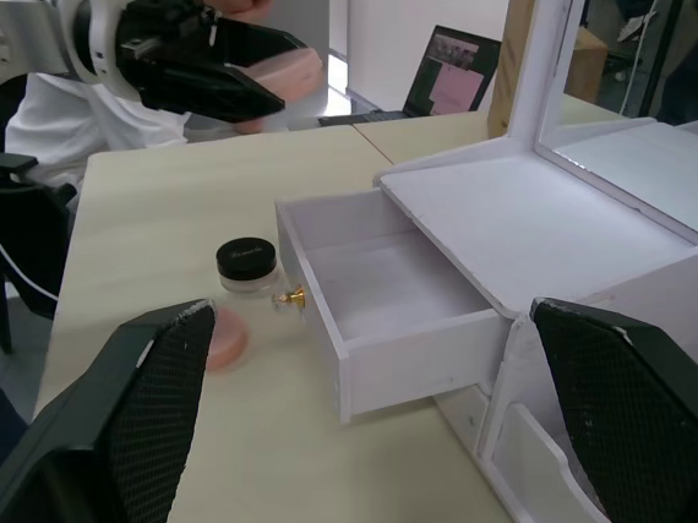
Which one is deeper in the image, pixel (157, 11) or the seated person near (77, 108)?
seated person near (77, 108)

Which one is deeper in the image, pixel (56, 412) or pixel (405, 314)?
pixel (405, 314)

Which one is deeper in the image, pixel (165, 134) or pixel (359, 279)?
pixel (165, 134)

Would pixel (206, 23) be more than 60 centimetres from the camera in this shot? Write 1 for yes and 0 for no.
0

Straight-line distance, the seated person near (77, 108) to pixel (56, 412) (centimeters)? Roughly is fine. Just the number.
106

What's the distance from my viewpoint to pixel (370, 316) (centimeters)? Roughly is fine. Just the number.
29

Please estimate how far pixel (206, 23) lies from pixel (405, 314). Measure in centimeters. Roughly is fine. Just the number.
21

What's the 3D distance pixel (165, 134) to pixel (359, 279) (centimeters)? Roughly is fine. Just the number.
74

